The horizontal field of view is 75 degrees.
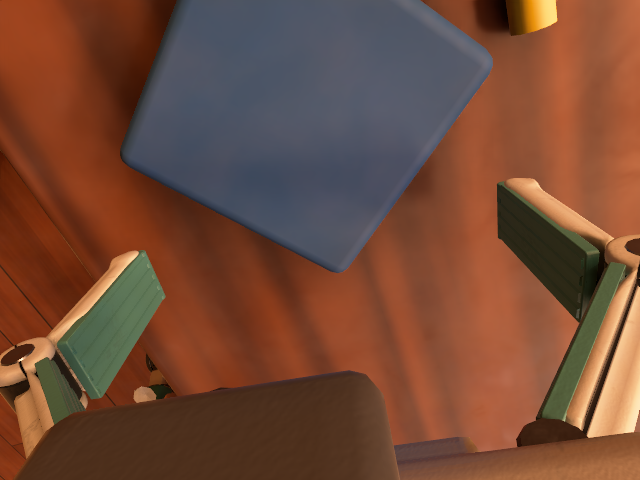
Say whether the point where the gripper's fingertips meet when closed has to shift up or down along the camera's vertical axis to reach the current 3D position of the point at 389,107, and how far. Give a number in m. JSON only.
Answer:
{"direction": "up", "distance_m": 0.046}

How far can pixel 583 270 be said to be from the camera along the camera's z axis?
0.112 m

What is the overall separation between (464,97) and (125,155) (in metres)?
0.121

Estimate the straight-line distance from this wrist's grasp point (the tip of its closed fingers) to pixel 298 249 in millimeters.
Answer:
11

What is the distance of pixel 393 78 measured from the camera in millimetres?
137

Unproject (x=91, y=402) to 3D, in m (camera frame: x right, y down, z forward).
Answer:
(-0.743, 0.528, 1.348)

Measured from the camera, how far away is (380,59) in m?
0.135

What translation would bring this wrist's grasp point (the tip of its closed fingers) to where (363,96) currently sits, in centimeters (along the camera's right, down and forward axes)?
(1.5, -4.9, -3.3)

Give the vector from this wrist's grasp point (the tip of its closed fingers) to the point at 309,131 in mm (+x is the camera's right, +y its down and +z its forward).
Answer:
(-4, -39, -28)

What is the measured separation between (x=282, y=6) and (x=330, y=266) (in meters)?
0.095

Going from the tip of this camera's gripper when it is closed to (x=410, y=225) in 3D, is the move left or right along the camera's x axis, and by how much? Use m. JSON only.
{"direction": "right", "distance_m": 0.044}

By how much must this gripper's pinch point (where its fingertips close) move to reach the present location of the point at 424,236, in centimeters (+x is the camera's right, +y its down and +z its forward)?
(5.1, -0.3, 3.0)

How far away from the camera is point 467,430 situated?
265mm

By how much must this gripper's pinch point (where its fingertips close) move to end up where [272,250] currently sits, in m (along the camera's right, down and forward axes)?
(-0.024, 0.004, 0.033)

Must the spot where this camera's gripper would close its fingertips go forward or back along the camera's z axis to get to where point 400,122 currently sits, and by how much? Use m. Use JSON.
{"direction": "back", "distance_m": 0.029}

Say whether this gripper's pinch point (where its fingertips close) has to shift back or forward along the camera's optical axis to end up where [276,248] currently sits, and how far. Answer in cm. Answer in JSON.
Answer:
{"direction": "forward", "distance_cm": 3.3}

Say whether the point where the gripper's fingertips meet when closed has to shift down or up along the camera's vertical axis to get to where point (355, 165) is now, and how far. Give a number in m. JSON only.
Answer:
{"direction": "up", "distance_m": 0.028}

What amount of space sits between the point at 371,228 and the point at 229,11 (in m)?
0.089

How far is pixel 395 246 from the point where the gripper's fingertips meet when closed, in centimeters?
4.9

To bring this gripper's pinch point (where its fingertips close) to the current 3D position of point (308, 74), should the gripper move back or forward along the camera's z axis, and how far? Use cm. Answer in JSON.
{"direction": "back", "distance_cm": 3.6}
